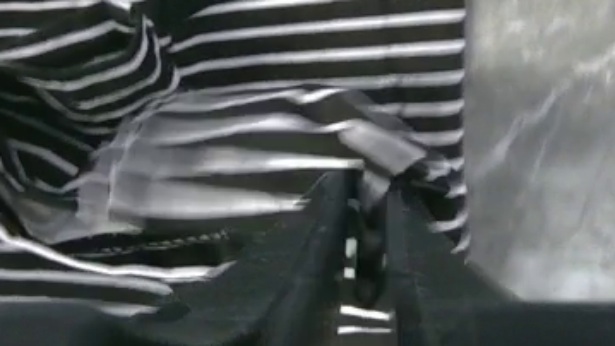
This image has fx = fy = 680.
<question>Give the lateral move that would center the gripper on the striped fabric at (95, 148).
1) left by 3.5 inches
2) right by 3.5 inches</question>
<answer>1) left by 3.5 inches</answer>
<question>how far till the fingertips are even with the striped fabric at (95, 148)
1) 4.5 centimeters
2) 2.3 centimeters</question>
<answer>1) 4.5 centimeters</answer>
